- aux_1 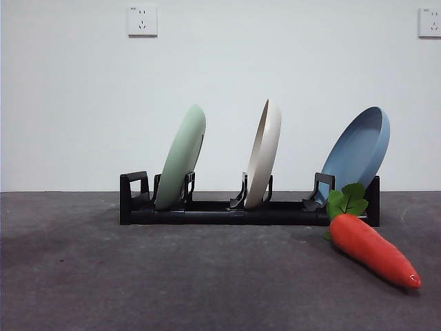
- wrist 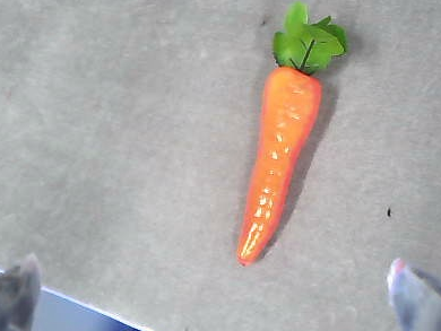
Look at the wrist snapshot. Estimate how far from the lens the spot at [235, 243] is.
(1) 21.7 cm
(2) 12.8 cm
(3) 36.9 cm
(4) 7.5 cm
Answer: 3
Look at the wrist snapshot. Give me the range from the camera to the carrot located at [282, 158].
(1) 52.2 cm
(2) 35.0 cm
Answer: 2
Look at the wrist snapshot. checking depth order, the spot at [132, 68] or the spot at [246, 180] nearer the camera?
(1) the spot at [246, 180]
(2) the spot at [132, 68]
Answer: 1
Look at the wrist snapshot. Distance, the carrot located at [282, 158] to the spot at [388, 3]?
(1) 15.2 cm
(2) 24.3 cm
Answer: 1
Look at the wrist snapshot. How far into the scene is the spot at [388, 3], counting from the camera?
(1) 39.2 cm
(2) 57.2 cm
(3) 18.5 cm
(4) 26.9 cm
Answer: 1
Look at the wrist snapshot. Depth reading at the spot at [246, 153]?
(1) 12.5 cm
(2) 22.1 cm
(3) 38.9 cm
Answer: 3
